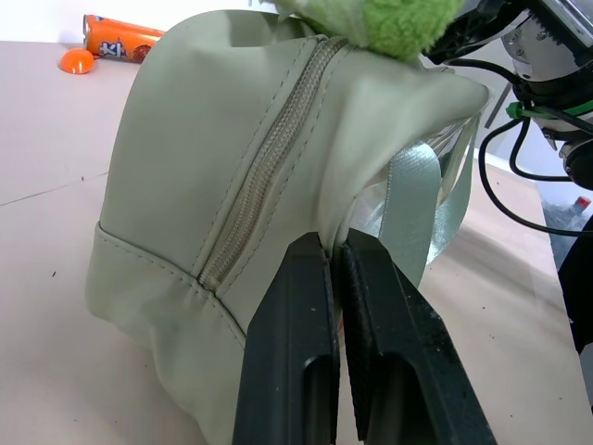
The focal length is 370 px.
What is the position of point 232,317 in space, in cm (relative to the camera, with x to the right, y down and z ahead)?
(-2.1, 3.2, 12.1)

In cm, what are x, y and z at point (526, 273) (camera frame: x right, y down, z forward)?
(23.2, 5.2, 36.4)

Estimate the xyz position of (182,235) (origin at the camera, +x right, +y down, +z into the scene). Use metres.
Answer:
(-0.039, 0.005, 0.126)

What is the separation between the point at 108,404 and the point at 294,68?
15.6cm

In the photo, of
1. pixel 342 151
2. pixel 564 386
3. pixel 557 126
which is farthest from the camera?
pixel 557 126

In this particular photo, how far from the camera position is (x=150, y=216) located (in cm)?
13.0

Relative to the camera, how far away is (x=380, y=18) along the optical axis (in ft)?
0.33

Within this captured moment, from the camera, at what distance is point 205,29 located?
12.6 cm

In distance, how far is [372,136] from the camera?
101mm

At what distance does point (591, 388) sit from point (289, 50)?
298 millimetres

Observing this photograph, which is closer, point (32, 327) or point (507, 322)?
point (32, 327)

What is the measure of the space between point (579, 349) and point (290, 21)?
37.5 cm

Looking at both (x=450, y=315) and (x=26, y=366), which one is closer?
(x=26, y=366)

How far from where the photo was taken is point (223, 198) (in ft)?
0.38

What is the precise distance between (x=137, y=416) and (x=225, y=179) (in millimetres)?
114

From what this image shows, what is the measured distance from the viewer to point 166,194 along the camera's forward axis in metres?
0.13

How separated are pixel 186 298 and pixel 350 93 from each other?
0.09 meters

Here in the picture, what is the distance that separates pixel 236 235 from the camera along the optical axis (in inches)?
4.61

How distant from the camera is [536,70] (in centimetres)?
25.9

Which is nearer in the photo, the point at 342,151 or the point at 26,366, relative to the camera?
the point at 342,151

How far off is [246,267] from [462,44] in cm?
15.3

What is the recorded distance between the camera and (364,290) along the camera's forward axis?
0.07m

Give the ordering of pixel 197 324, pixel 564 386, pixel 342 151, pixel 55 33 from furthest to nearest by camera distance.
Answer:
1. pixel 55 33
2. pixel 564 386
3. pixel 197 324
4. pixel 342 151
